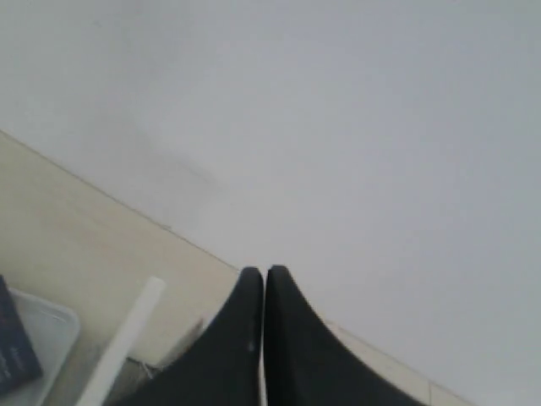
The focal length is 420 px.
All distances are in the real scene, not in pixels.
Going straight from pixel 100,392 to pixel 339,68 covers 399 mm.
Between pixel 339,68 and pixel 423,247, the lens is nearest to pixel 339,68.
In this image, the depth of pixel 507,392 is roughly 759 mm.
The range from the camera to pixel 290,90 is 514 mm.
